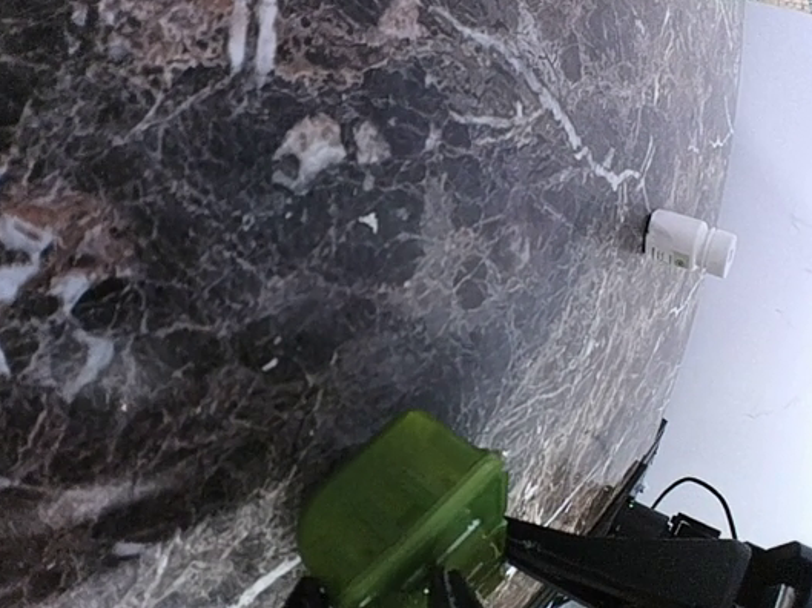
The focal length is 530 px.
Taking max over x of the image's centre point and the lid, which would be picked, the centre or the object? the object
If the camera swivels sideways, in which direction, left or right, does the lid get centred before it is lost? right
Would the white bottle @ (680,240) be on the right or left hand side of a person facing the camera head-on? left
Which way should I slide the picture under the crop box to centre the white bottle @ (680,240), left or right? left
